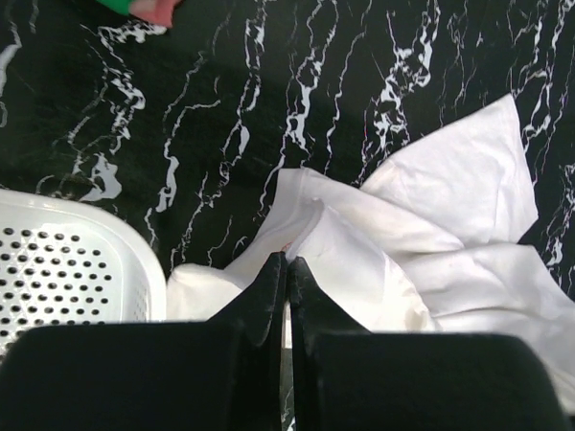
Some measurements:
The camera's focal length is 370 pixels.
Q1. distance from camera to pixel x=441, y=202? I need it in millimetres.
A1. I'd estimate 452 mm.

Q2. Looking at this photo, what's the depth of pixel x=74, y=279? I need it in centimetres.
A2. Roughly 32.3 cm.

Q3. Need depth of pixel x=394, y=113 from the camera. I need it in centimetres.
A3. 42.0 cm from the camera.

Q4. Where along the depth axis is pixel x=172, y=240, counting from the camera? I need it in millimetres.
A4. 353 mm, roughly.

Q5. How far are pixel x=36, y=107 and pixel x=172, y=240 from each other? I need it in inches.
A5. Just about 6.1 in.

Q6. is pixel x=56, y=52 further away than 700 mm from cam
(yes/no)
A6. No.

